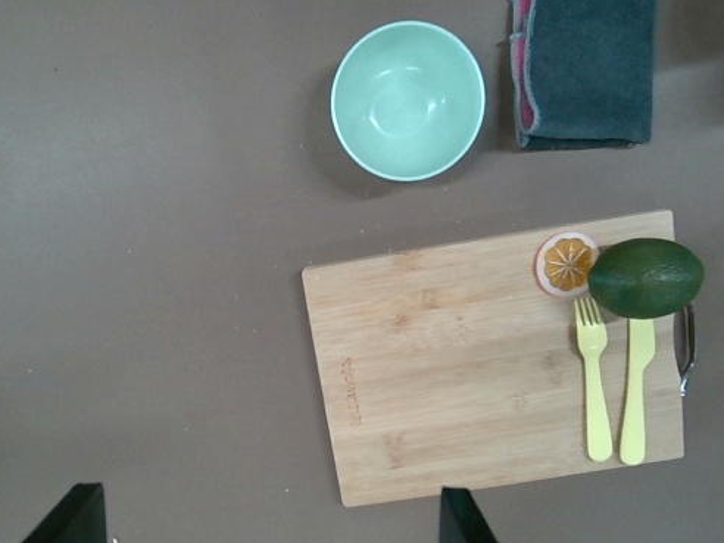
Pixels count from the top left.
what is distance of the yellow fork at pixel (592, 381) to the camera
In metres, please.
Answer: about 0.516 metres
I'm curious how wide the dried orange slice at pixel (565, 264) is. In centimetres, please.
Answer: about 4.6 centimetres
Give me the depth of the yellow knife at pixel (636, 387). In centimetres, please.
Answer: about 51.6 centimetres
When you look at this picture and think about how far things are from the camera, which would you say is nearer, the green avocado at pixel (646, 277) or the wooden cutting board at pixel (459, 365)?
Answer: the green avocado
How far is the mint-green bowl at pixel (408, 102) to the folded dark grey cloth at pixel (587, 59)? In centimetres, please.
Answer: about 14.9 centimetres
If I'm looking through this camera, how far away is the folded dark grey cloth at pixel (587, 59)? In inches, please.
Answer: about 18.3 inches
